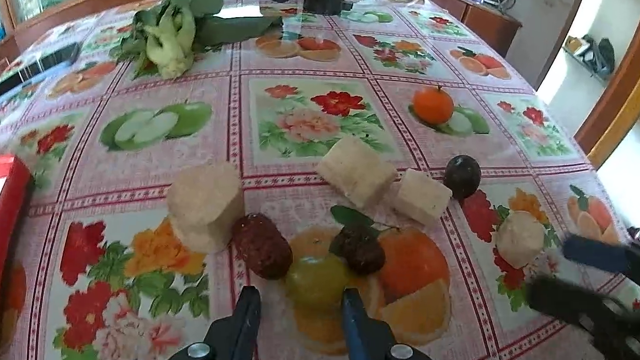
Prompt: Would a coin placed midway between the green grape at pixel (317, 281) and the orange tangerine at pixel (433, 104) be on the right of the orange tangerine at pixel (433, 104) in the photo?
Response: no

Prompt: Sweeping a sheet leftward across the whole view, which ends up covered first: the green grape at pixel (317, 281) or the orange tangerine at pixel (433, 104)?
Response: the orange tangerine

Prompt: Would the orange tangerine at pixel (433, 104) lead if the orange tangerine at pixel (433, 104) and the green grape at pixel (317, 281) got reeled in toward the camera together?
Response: no

